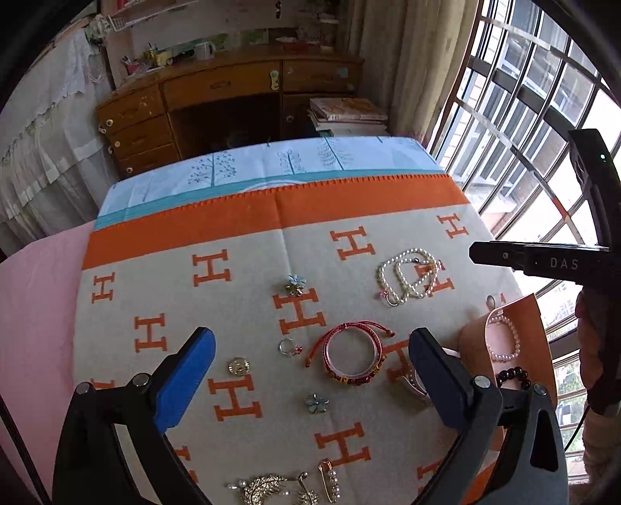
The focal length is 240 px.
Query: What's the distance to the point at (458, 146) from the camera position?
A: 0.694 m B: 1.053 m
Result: A
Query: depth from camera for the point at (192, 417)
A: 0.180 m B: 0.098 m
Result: A
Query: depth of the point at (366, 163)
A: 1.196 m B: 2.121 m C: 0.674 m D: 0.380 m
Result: D
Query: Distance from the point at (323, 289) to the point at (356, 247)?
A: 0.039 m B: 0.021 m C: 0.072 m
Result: C
